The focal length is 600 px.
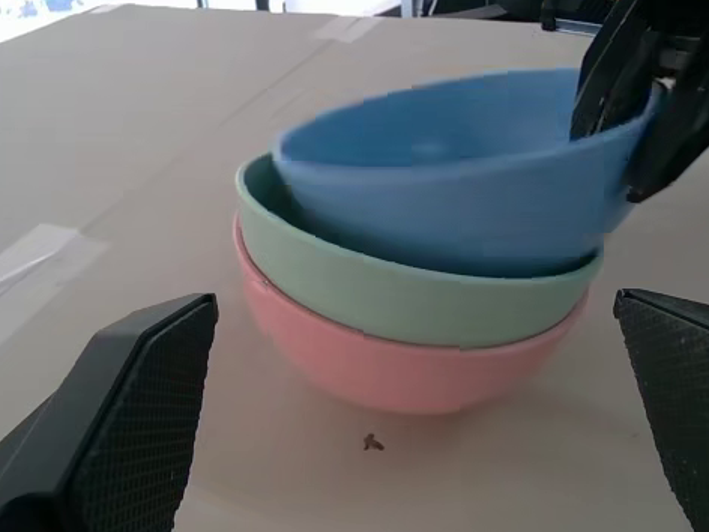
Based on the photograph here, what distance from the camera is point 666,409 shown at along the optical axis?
0.09 m

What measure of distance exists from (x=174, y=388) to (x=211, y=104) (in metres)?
0.48

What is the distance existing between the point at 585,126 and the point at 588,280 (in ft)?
0.21

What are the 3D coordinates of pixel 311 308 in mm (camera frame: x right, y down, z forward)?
(-14, 14, 192)

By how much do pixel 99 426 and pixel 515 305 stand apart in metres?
0.14

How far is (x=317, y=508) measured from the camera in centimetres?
21.1

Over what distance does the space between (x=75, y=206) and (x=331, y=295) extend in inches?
10.72

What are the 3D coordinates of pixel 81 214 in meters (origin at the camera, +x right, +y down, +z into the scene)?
(-0.174, -0.033, 0.381)

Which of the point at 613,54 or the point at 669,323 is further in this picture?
the point at 613,54

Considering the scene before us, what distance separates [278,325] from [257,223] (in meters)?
0.04

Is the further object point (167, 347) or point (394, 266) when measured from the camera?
point (394, 266)

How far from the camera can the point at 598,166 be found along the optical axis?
0.586 ft

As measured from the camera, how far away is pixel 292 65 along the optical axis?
601 millimetres

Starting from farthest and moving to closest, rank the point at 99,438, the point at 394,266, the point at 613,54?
the point at 613,54 > the point at 394,266 > the point at 99,438

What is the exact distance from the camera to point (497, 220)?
0.586 feet

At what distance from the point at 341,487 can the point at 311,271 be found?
86mm

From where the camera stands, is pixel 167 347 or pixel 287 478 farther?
pixel 287 478

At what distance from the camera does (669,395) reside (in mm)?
85

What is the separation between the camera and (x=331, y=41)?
2.179ft

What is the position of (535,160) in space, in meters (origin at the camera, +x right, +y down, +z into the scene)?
(0.052, -0.031, 0.170)

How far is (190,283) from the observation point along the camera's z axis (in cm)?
32.3

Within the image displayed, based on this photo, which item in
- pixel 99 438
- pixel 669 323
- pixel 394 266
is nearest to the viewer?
pixel 99 438

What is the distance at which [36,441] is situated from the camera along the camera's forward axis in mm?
61
